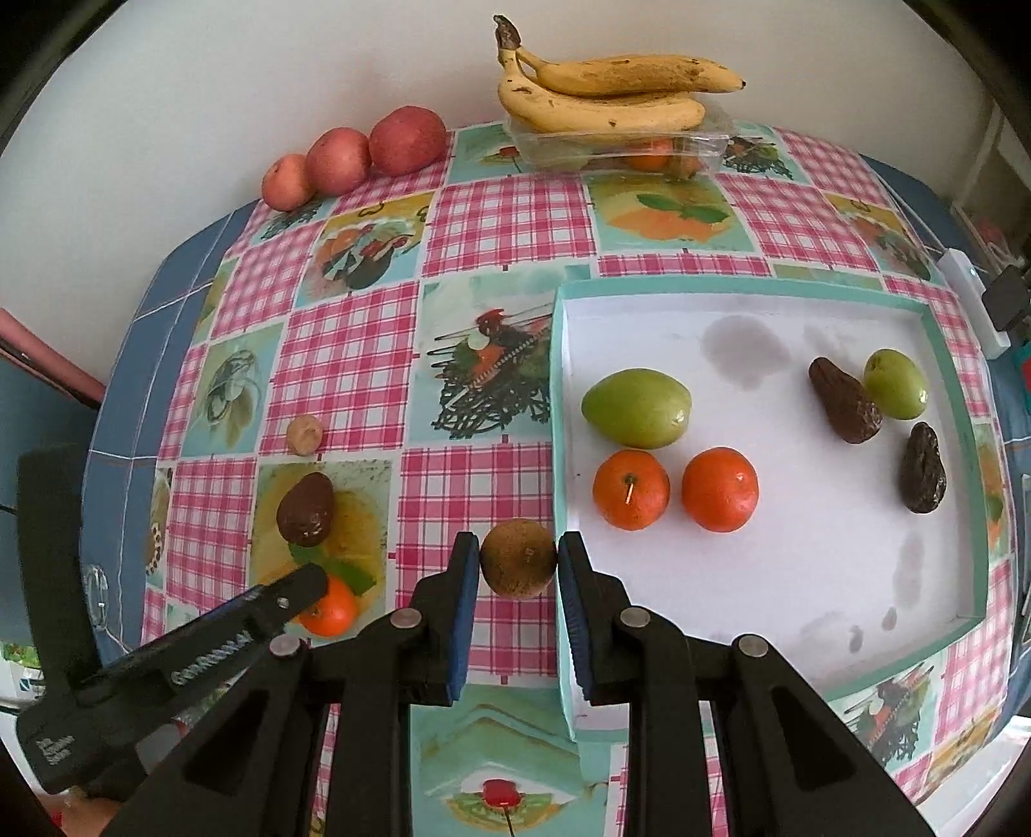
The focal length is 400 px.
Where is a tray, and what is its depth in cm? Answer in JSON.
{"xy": [832, 550], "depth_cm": 15.9}
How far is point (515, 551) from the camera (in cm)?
11.6
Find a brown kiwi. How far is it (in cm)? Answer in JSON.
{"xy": [517, 550], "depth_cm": 11.5}
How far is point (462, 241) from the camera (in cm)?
26.7
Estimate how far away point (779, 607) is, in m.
0.158
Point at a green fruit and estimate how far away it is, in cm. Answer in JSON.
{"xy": [642, 408], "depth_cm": 17.2}
